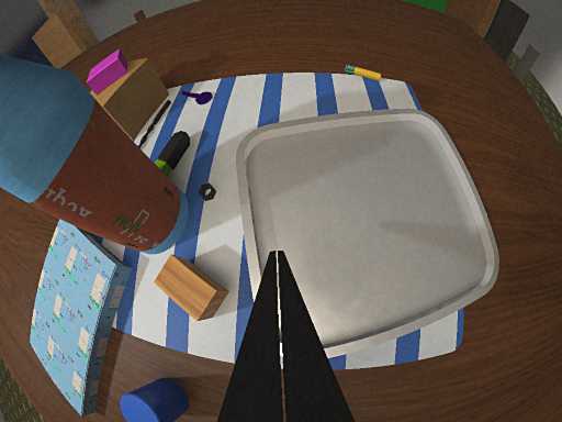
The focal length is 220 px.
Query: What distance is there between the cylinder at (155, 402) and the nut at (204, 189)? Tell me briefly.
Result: Roughly 7 in in a straight line.
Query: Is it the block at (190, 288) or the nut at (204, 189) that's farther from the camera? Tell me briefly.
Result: The nut, by depth.
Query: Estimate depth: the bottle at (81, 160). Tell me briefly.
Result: Approximately 3 in.
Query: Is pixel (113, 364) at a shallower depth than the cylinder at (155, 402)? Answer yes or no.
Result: no
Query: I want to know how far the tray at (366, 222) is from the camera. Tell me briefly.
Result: Approximately 6 in.
